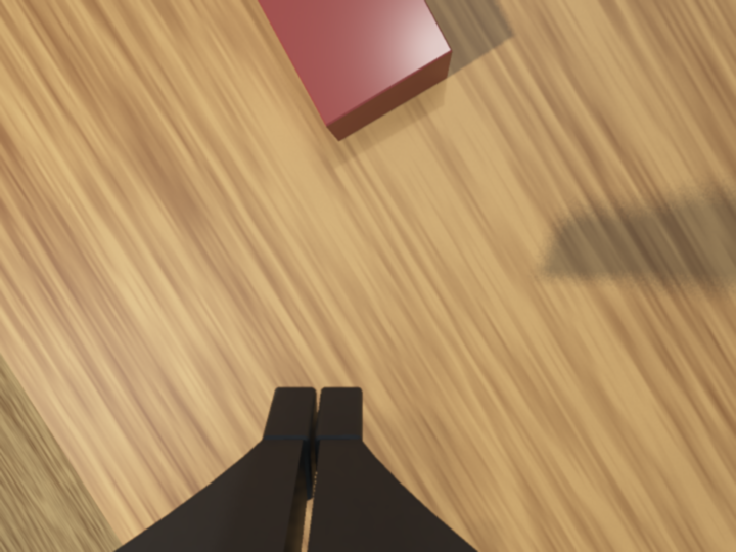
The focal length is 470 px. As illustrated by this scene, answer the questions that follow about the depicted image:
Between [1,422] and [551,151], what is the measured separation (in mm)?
1173

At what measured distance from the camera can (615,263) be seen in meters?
0.181

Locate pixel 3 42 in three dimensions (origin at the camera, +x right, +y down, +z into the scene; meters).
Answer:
(-0.153, -0.098, 0.198)

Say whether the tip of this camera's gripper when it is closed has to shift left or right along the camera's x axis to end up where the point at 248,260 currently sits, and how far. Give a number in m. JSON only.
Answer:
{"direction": "left", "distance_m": 0.038}

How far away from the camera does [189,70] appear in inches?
7.51

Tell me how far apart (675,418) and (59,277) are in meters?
0.261

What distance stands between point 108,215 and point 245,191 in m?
0.061

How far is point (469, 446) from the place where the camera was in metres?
0.193

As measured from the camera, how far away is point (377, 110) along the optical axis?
17.4cm

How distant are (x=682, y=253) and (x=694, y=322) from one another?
0.027 m

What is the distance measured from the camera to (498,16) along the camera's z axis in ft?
0.582

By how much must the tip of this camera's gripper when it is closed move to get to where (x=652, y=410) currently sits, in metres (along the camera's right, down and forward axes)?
(0.123, 0.020, 0.076)

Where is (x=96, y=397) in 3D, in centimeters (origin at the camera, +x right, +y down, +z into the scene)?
(-12.0, 5.4, 20.8)

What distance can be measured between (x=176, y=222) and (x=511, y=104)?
0.468 ft

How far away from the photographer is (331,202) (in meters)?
0.190

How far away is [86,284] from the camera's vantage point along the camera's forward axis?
0.669 ft

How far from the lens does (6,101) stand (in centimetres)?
20.0

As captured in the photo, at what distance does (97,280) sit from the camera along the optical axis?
0.667 ft

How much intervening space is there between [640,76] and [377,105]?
0.323 feet

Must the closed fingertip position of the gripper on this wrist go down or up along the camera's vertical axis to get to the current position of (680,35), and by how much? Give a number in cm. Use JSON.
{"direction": "up", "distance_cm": 12.0}

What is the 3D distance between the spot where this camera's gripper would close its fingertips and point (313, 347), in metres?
0.088

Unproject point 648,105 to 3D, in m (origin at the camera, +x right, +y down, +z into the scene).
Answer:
(0.104, -0.063, 0.175)
